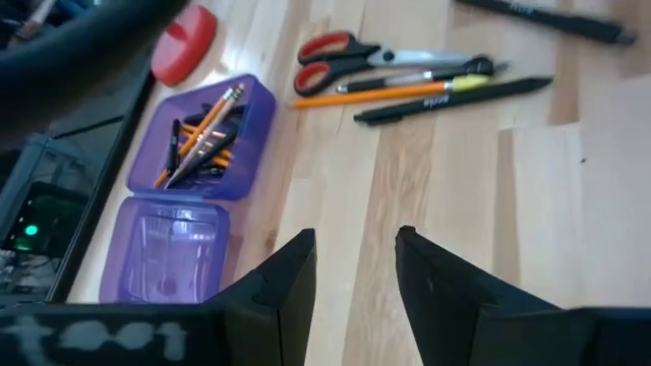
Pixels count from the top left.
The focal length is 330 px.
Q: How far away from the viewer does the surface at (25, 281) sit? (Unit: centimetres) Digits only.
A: 248.4
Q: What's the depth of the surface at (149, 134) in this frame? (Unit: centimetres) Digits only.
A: 45.8
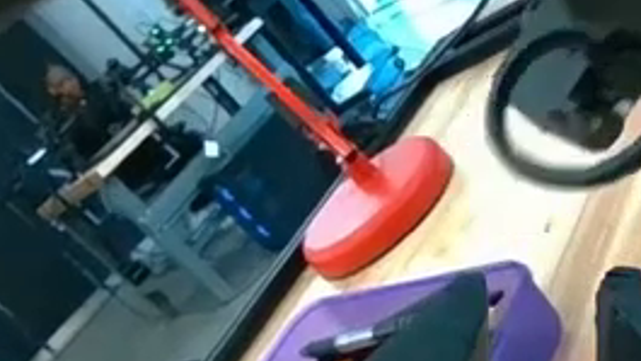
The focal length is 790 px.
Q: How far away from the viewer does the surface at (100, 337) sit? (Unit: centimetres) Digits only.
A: 401.7
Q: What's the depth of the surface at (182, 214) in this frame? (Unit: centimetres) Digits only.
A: 373.6
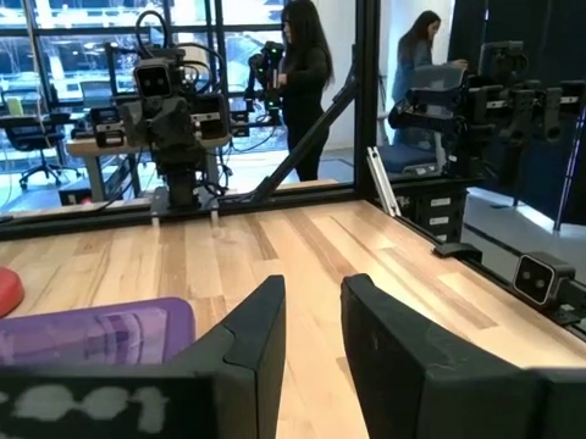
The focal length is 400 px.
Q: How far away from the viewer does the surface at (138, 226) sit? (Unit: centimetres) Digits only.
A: 71.5
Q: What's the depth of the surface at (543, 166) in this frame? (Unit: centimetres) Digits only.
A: 310.8
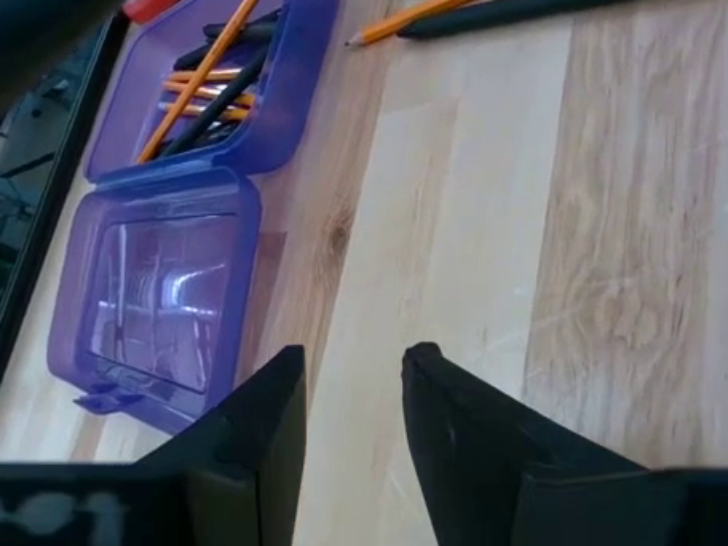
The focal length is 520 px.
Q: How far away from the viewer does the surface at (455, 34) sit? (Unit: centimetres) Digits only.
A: 24.1
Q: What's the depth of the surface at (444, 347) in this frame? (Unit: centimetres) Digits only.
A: 19.3
